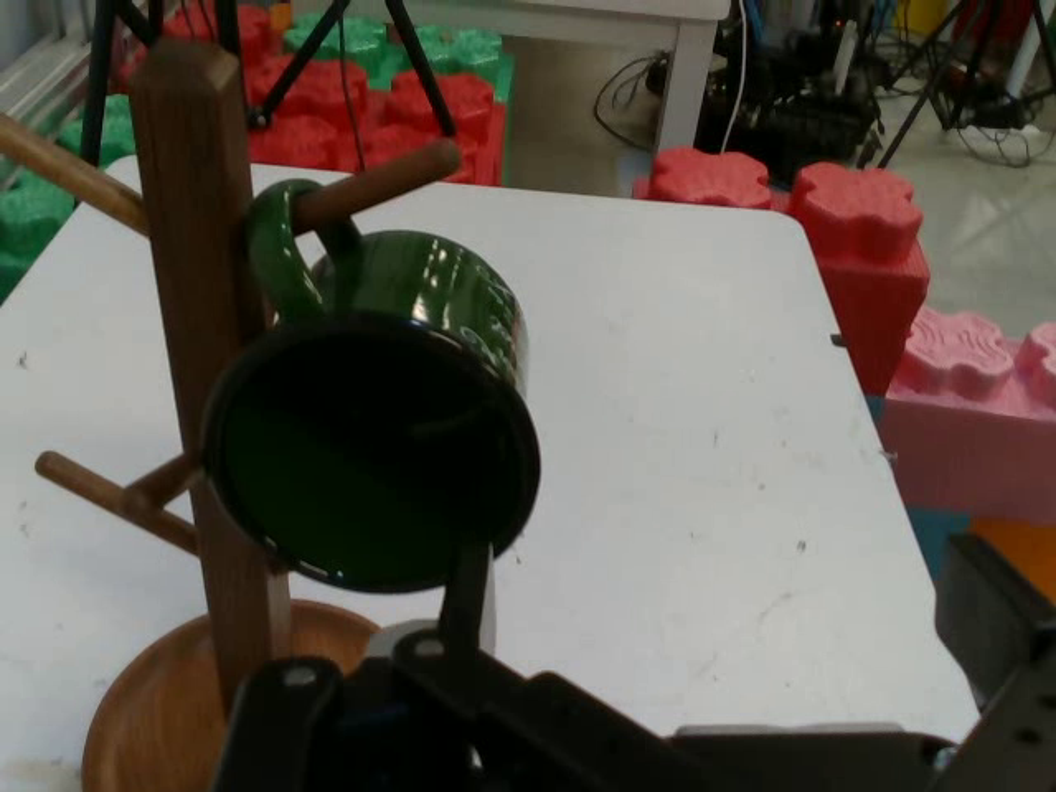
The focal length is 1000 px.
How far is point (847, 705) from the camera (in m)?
0.49
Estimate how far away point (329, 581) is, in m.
0.29
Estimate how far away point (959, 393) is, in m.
1.12
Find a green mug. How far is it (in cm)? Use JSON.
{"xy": [372, 444], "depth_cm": 33.1}
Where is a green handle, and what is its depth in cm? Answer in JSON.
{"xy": [281, 271], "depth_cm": 25.1}
